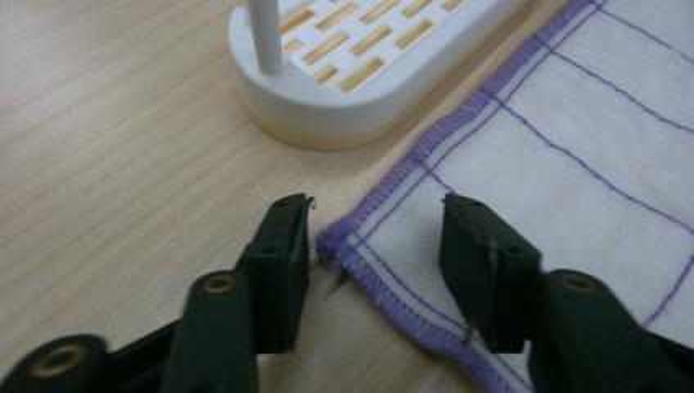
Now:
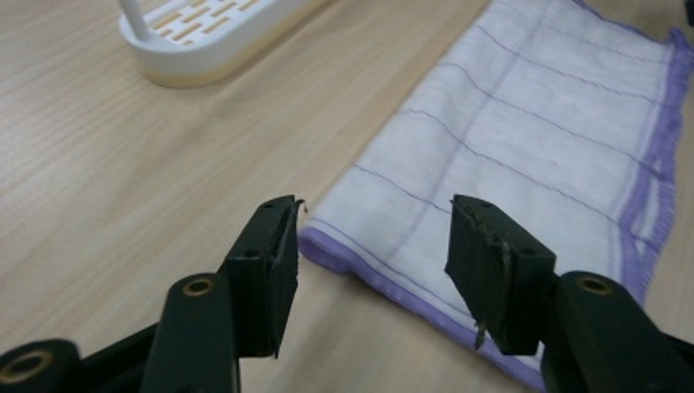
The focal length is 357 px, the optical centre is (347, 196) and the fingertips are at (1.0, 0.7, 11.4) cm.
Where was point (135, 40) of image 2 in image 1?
[257, 72]
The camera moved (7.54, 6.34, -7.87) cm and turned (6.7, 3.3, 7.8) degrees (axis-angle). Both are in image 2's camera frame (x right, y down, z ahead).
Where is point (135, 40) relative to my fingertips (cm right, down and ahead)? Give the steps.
Match in image 1: (257, 72)
Lens distortion: small
Corrected for the turn = (257, 72) rotated by (-6.7, -3.3, -7.8) degrees = (225, 130)
Parallax in x = 225 − 135 = 90 px
Pixels from centre = 225 − 347 = -122 px
Depth = (focal length × move right − pixels from centre × move ahead) / parallax = (357 × 7.54 − (-122) × (-7.87)) / 90 = (2691.78 − 960.14) / 90 = 1731.64 / 90 = 19.2 cm
Right of the camera ≈ -11.6 cm
Down from the camera ≈ -8.5 cm
From the fingertips = (right, down, depth) − fingertips = (-11.6, -8.5, 19.2) − (1.0, 0.7, 11.4) = (-12.6, -9.2, 7.8) cm
Would the fingertips close on that exact spot? no
